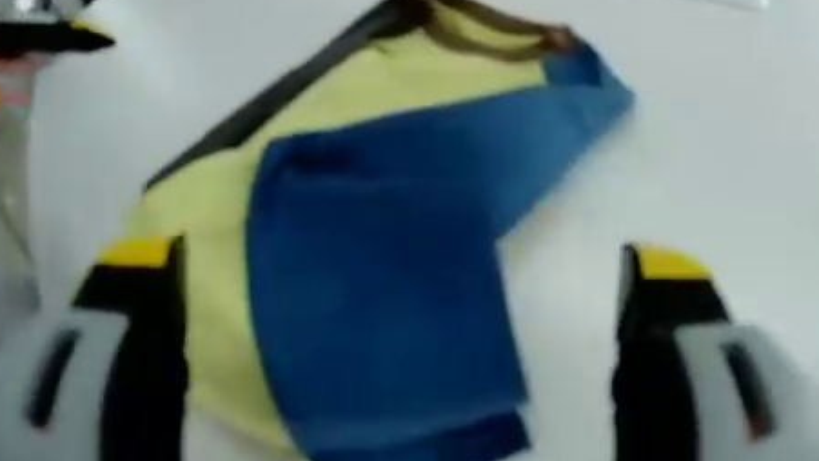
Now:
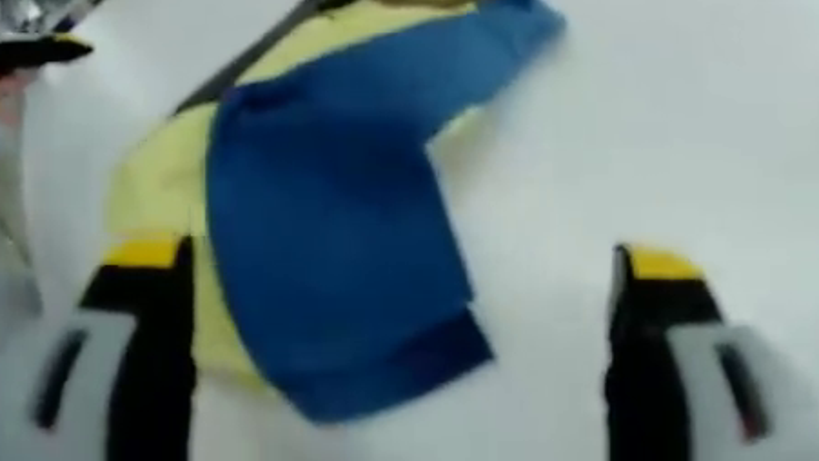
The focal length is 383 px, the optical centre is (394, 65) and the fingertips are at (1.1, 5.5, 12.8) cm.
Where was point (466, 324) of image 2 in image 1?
[511, 423]
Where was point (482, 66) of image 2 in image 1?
[550, 139]
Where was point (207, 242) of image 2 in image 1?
[246, 307]
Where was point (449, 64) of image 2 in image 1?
[517, 135]
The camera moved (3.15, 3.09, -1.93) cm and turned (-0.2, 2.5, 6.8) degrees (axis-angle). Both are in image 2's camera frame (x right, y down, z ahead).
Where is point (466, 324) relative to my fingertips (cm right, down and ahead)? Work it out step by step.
Match in image 1: (511, 423)
Lens distortion: too large to triangulate
Estimated depth ~ 11.9 cm
Right of the camera ~ 2.7 cm
Down from the camera ~ 9.8 cm
Offset = (right, down, depth) - fingertips = (2.7, 9.8, 11.9) - (1.1, 5.5, 12.8) = (1.6, 4.3, -0.9) cm
Between the fingers? no
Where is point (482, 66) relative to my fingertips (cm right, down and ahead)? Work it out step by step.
Match in image 1: (550, 139)
Lens distortion: too large to triangulate
Estimated depth ~ 19.9 cm
Right of the camera = (x - centre x) * depth / focal length = (482 - 394) * 19.9 / 383 = 4.6 cm
Down from the camera = (y - centre y) * depth / focal length = (66 - 65) * 19.9 / 383 = 0.1 cm
Offset = (right, down, depth) - fingertips = (4.6, 0.1, 19.9) - (1.1, 5.5, 12.8) = (3.5, -5.4, 7.1) cm
Between the fingers? no
